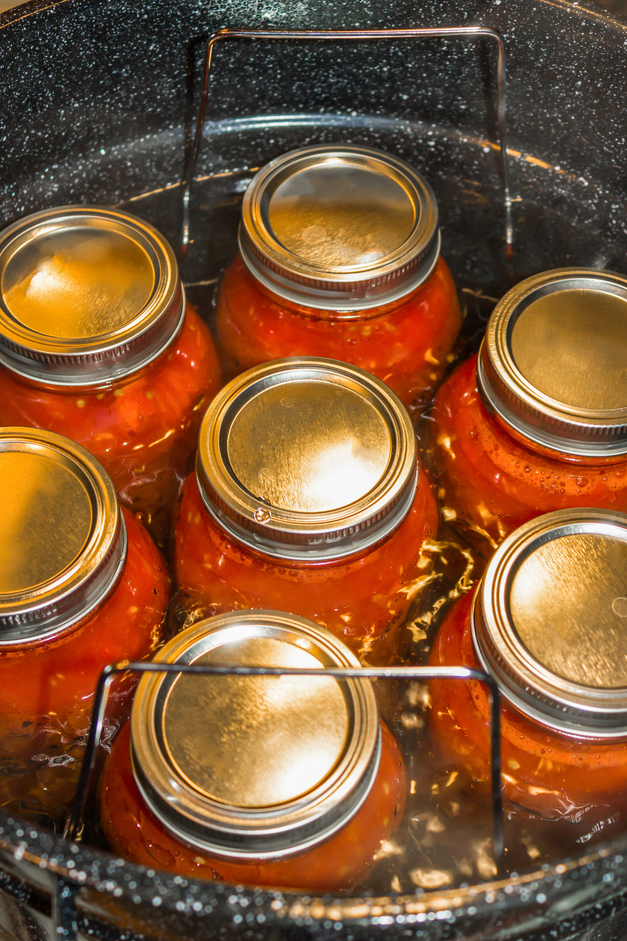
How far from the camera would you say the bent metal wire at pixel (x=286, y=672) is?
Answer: 35.9 centimeters.
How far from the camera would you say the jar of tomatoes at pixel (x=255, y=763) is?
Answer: 37.2 centimeters.
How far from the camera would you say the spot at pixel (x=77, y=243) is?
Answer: 49.3 centimeters.
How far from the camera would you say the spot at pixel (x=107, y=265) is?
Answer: 48.6 centimeters.
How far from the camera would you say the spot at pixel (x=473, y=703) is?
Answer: 41.4 centimeters.
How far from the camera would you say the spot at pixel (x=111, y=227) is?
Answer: 50.1 centimeters.
